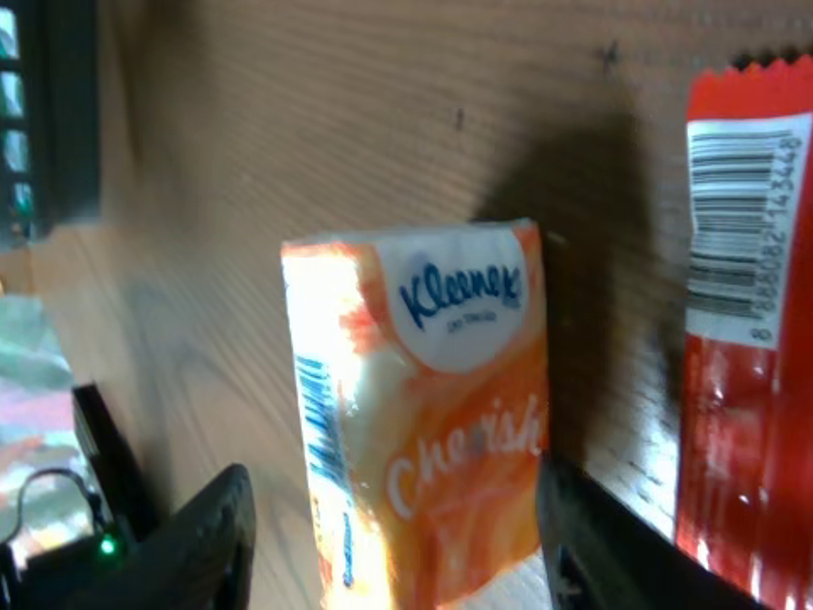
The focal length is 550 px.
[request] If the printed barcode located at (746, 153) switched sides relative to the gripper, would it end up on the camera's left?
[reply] yes
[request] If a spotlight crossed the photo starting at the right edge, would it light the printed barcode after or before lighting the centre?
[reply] before
